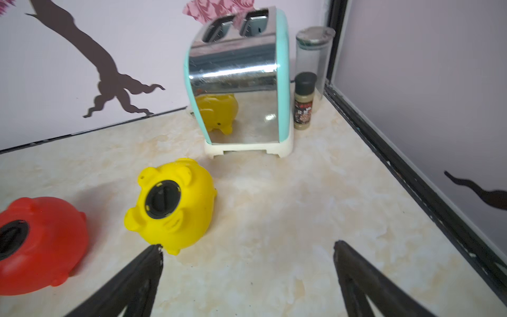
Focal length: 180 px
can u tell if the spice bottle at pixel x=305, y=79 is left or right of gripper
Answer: Right.
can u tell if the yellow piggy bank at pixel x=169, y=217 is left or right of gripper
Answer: Left.
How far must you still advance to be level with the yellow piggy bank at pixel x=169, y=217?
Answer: Roughly 0.098 m.
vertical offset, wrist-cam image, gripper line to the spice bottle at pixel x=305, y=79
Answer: Up: 0.052 m.
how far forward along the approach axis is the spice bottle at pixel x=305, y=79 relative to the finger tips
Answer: Roughly 0.298 m.
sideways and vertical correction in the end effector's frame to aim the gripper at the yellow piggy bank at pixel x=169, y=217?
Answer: Left: 0.095 m / down: 0.075 m.
